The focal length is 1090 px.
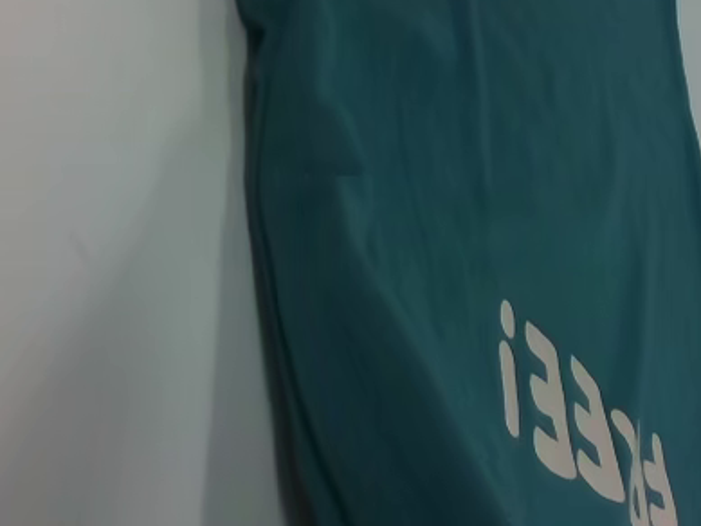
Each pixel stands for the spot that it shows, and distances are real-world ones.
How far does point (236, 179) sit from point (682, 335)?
0.377m

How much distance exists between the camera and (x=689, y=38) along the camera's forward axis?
2.856 feet

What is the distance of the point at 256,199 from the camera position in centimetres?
26.1

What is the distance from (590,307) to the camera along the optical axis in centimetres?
45.7

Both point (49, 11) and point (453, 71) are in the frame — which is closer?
point (49, 11)

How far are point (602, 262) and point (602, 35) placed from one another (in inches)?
7.07

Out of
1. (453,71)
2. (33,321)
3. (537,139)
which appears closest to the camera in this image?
(33,321)

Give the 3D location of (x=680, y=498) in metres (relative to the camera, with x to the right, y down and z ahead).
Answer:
(0.149, 0.106, 0.494)

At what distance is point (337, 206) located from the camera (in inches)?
10.21

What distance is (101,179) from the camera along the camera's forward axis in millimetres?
221

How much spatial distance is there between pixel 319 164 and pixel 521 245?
16.1 cm

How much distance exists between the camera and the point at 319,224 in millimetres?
255

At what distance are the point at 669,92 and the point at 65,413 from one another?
607 millimetres

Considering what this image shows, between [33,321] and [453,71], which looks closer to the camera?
[33,321]

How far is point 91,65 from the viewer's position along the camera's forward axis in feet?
0.750

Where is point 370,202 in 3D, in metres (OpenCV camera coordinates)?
(0.005, -0.017, 0.301)

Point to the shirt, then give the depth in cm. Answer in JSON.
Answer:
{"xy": [465, 186], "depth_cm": 37.5}

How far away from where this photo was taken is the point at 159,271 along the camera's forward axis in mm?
229
